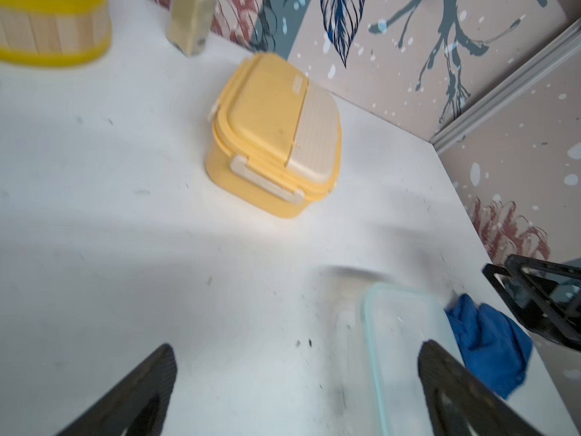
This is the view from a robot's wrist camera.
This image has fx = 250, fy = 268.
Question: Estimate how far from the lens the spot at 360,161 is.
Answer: The camera is 19.5 inches from the spot at 360,161.

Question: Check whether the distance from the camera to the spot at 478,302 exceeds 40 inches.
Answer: Nope.

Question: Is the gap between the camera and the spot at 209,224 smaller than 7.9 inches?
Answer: Nope.

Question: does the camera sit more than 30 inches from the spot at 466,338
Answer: Nope.

